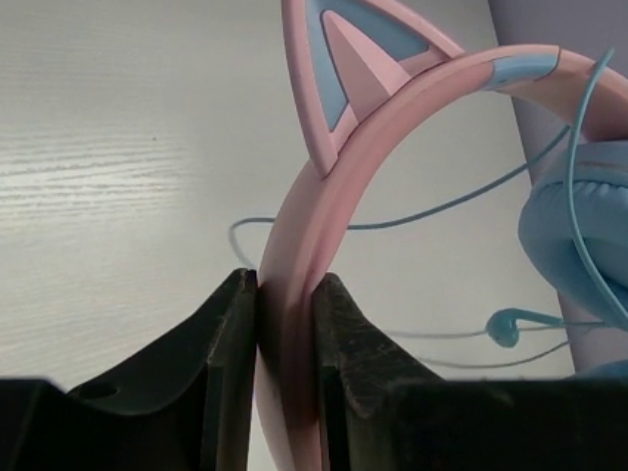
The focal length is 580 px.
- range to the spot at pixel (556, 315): 0.868 m
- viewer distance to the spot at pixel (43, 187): 0.391 m
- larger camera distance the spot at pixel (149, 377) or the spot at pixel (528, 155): the spot at pixel (528, 155)
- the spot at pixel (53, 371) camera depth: 0.377 m
